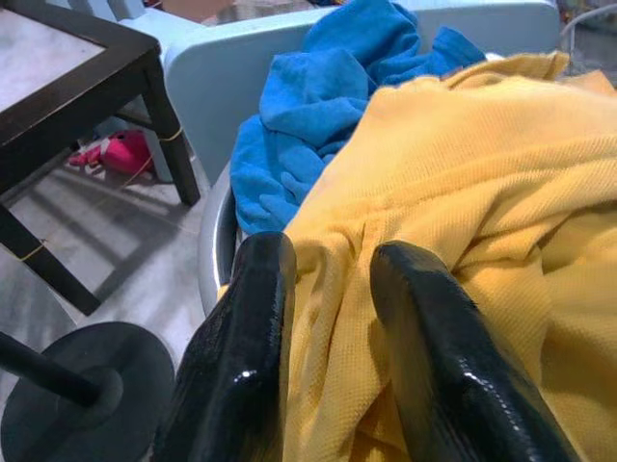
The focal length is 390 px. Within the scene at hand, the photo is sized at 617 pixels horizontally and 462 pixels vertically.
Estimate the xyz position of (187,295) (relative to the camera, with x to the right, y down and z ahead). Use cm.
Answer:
(-28.1, 14.5, 88.1)

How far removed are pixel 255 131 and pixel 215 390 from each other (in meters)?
0.229

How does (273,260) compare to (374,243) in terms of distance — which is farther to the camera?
(374,243)

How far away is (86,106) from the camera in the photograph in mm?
605

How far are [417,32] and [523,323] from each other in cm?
29.4

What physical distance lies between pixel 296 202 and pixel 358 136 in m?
0.055

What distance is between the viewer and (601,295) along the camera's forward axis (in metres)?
0.109

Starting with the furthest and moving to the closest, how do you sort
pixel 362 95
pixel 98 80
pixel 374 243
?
pixel 98 80 > pixel 362 95 > pixel 374 243

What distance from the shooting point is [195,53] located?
300 millimetres

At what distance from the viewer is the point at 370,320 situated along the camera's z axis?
10.8cm

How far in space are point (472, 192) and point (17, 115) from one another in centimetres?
65.9

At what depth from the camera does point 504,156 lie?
0.416ft

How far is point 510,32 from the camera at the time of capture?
358mm

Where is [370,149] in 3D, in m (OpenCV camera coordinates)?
(0.025, -0.035, 0.168)

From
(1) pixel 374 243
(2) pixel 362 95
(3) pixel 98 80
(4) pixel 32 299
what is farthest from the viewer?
(4) pixel 32 299

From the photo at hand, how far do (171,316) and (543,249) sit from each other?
84.6 centimetres

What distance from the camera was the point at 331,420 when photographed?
0.312 feet

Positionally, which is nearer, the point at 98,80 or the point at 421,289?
the point at 421,289

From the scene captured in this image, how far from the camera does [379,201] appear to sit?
0.136 m

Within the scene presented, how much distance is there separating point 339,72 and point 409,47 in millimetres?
74

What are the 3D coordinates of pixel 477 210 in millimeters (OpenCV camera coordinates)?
(50, -6, 116)

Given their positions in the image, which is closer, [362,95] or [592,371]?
[592,371]

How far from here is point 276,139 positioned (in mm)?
246
